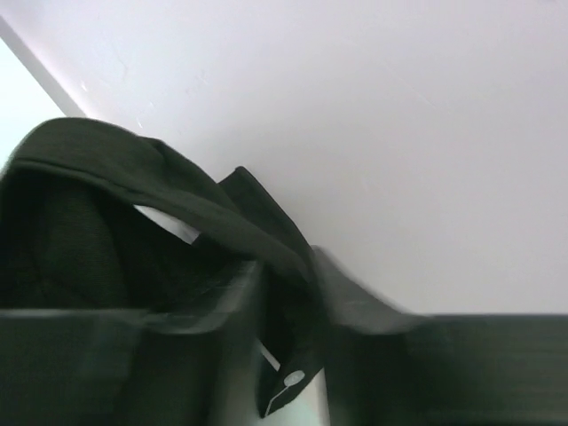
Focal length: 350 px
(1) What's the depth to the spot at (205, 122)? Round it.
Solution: 24 cm.
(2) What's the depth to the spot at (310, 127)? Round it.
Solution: 21 cm.
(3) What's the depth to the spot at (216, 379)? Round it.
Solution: 6 cm.
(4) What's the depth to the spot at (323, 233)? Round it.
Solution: 22 cm.
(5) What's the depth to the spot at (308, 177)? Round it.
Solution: 21 cm.
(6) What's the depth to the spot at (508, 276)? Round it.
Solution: 17 cm.
